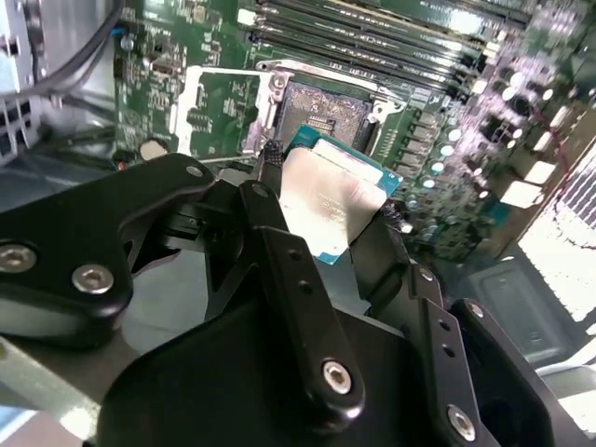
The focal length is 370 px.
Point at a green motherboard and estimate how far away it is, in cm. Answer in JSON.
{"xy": [438, 88], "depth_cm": 24.5}
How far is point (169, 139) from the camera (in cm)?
27.2
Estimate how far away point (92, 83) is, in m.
0.264
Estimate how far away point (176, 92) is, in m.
0.252
